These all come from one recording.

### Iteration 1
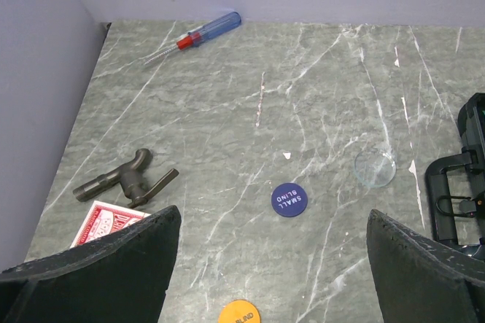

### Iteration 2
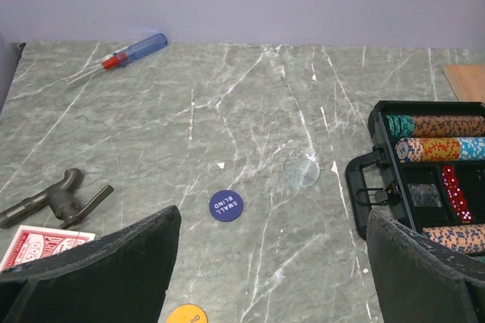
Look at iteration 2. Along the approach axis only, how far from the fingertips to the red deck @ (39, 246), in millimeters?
90 millimeters

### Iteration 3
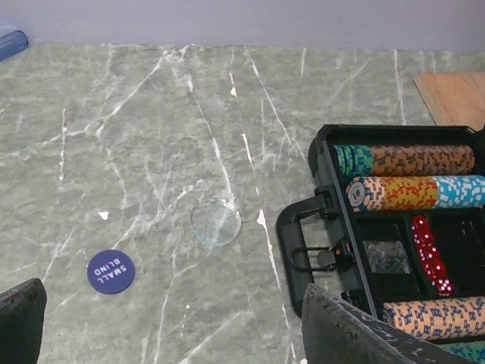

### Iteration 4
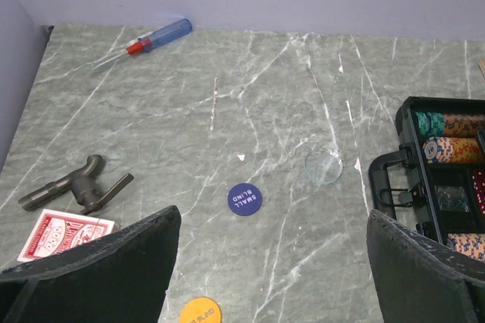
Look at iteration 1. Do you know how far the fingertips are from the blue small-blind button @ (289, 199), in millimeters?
272 millimeters
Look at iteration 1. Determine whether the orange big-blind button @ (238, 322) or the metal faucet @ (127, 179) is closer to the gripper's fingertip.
the orange big-blind button

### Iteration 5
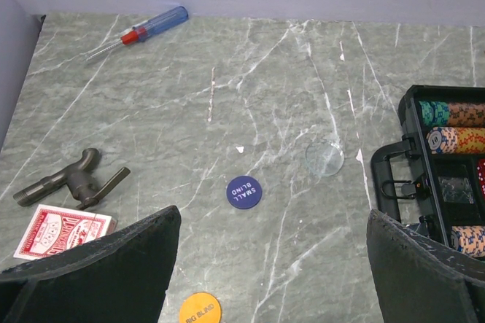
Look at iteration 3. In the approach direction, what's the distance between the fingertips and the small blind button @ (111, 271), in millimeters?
174 millimeters
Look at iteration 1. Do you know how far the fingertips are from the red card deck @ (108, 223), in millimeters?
331 millimeters
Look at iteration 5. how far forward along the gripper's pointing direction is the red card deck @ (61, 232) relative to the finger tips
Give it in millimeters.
101 millimeters
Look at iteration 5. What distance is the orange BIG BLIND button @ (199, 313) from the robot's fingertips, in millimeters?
276 millimeters
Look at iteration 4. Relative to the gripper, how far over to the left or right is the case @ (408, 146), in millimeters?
right by 181 millimeters
